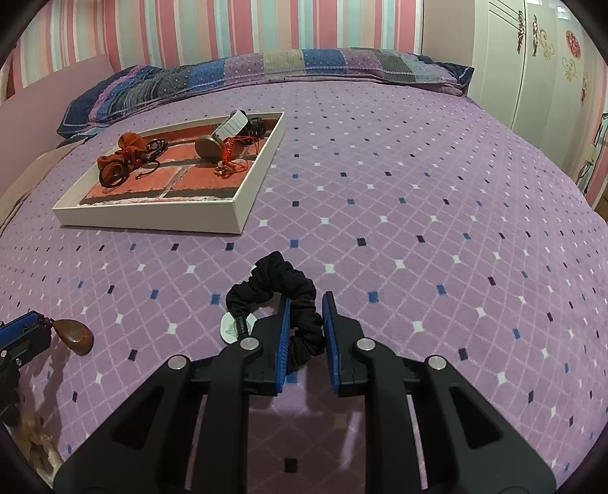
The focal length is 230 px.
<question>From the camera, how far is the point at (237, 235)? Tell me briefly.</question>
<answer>Roughly 19.2 centimetres from the viewpoint.</answer>
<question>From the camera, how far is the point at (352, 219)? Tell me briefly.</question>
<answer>Roughly 20.0 centimetres from the viewpoint.</answer>
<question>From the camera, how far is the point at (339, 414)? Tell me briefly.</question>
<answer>Roughly 9.5 centimetres from the viewpoint.</answer>
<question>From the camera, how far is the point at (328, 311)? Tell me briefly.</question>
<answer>Roughly 10.6 centimetres from the viewpoint.</answer>
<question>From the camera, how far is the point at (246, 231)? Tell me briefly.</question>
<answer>Roughly 19.4 centimetres from the viewpoint.</answer>
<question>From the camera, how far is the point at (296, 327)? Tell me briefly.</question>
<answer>Roughly 11.8 centimetres from the viewpoint.</answer>
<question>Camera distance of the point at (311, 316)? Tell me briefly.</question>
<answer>About 11.6 centimetres from the camera.</answer>
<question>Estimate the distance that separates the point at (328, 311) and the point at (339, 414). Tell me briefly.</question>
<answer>Roughly 5.7 centimetres in a straight line.</answer>
